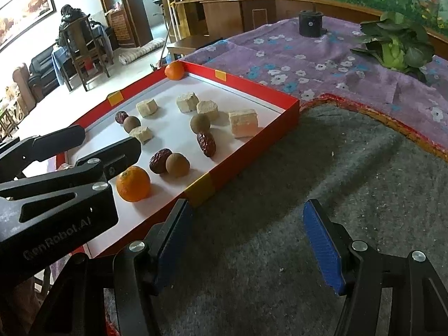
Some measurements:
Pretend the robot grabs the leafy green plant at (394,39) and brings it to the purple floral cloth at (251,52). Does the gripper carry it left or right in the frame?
left

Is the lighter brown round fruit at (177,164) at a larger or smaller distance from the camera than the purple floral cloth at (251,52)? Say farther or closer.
closer

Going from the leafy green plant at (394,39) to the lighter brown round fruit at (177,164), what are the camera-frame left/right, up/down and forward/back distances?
left by 33.4 centimeters / down by 21.3 centimeters / back by 9.8 centimeters

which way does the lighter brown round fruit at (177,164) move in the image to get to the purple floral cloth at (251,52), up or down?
up

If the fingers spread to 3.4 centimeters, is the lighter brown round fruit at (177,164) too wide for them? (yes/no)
no

